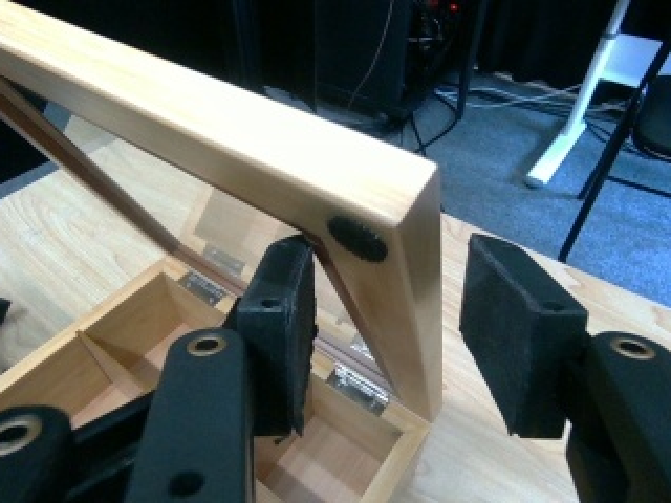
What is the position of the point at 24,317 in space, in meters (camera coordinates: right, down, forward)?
(-0.270, 0.057, 0.399)

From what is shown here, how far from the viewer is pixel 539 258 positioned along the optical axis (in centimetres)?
45.0

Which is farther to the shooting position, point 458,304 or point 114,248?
point 114,248

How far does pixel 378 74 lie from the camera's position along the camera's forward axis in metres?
1.54

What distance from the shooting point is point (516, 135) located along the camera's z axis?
5.602 feet

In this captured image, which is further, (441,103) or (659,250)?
(441,103)

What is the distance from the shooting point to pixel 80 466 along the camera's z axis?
6.1cm

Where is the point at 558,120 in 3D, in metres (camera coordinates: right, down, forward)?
(0.888, -0.521, 1.784)

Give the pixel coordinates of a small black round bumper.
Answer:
[355,239]

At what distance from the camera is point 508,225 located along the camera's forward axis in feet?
4.50

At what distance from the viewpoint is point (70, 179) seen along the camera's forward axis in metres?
0.54

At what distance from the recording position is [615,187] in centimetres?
148.2

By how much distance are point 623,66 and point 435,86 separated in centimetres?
64.7

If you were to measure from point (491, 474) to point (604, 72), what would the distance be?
1.60 metres

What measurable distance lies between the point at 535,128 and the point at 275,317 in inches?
74.96

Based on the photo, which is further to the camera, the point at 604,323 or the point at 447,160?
the point at 447,160

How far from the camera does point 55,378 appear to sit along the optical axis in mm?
295

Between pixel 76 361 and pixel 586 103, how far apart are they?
1.72m
